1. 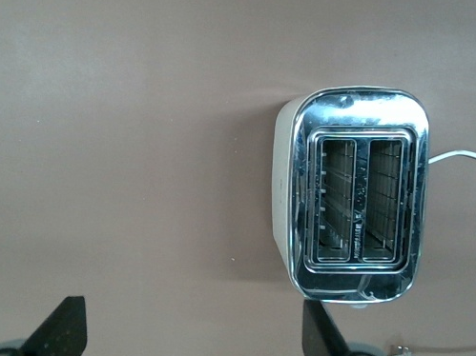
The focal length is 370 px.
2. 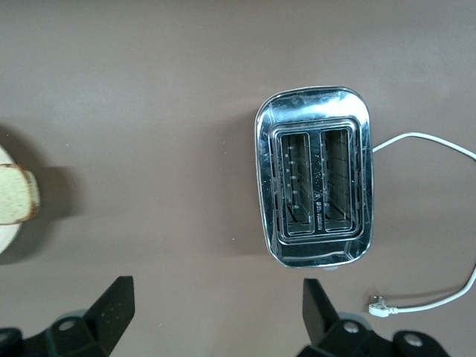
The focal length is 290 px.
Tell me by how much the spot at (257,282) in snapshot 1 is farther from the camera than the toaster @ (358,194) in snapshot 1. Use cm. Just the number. 20.2
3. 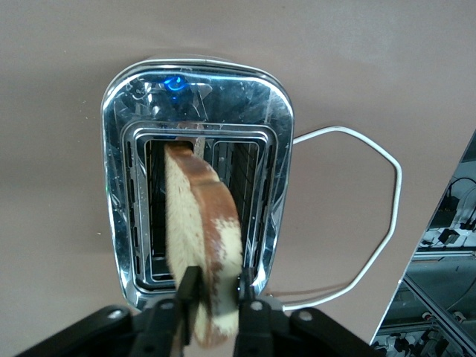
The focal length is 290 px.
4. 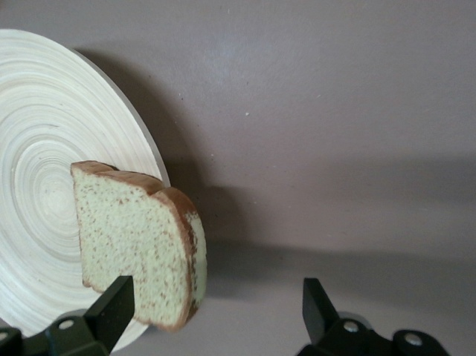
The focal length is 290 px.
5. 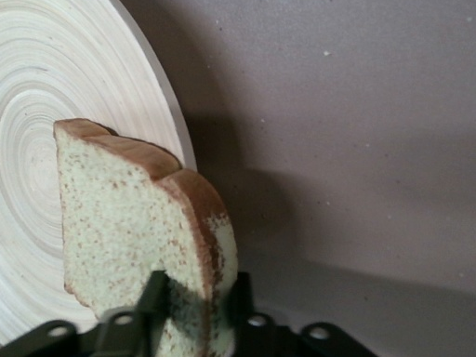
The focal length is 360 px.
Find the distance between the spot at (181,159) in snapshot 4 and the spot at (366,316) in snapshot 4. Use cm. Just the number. 19.2
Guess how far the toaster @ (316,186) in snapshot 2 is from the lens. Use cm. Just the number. 39.1
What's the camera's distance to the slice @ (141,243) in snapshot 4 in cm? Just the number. 20.2
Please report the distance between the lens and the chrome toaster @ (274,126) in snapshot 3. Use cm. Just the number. 23.3
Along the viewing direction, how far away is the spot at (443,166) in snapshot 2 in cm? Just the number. 56.1
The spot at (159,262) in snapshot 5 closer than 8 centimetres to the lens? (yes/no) No.
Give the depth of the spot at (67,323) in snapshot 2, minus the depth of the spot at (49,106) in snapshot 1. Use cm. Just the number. -45.9
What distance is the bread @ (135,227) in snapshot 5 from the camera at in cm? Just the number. 16.3
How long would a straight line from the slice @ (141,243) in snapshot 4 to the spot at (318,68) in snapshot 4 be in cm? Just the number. 17.3
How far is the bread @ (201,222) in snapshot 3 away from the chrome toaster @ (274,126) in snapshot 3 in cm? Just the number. 11.2
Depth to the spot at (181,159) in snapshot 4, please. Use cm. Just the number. 24.5
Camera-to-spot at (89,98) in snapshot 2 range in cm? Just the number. 55.5
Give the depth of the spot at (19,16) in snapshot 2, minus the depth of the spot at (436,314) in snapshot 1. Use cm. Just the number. -10.6
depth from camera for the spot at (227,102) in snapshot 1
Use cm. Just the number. 57.5
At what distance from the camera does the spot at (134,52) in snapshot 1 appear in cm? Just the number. 55.9
